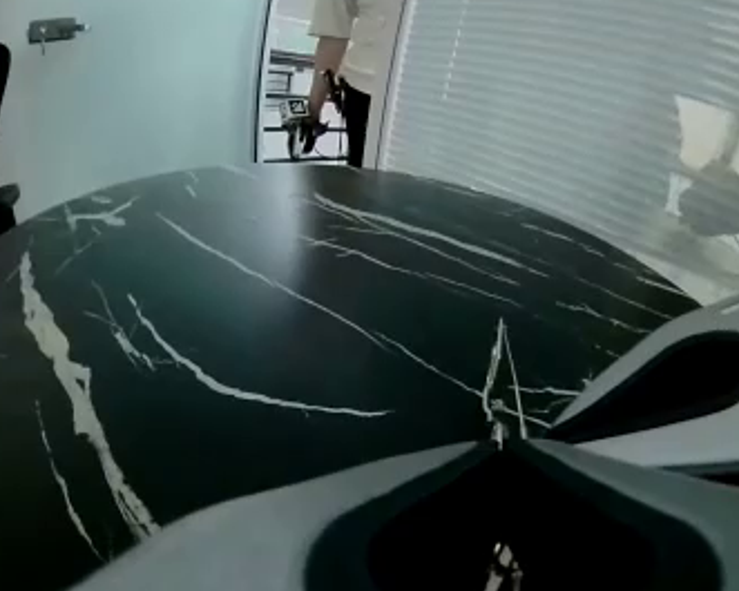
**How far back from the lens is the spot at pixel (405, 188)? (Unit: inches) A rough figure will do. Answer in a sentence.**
The estimated depth of the spot at pixel (405, 188) from the camera is 20 in.

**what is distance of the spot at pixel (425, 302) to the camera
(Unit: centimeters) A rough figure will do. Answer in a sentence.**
The estimated depth of the spot at pixel (425, 302) from the camera is 26 cm.

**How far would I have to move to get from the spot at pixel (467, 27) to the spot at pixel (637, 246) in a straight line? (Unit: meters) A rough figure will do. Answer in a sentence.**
The real-world distance between the spot at pixel (467, 27) and the spot at pixel (637, 246) is approximately 0.56 m.

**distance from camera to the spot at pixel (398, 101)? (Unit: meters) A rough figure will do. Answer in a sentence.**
From the viewpoint of this photo, the spot at pixel (398, 101) is 0.77 m away.

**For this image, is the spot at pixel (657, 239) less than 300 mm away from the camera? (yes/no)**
No

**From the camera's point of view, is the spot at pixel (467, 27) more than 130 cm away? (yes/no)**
No

